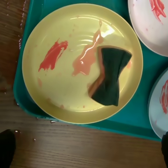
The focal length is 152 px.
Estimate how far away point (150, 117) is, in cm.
29.1
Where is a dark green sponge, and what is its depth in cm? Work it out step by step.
Pixel: (109, 77)
Opposite edges: (100, 103), (116, 47)
Size in pixels = sqrt((116 - 100)^2 + (103 - 47)^2) = 58 px
Real size: about 9.0 cm
Distance from the camera = focal length * real size / size in pixels = 152 * 9.0 / 58 = 23.6 cm
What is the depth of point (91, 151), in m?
0.307
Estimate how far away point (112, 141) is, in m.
0.308
